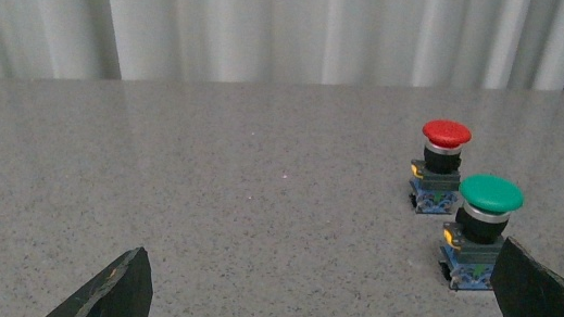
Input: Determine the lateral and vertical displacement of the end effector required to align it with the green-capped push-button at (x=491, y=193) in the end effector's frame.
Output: Move 12.6 centimetres right and 8.3 centimetres down.
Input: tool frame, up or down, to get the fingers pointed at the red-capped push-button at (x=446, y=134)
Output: The gripper should go down.
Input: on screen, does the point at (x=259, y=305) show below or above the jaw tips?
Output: In the photo, the point at (x=259, y=305) is below the jaw tips.
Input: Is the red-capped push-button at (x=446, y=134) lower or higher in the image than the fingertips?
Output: In the image, the red-capped push-button at (x=446, y=134) appears higher than the fingertips.
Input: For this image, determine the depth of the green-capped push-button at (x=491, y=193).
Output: Roughly 27.1 centimetres.
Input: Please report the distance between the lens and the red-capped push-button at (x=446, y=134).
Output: Roughly 34.6 centimetres.
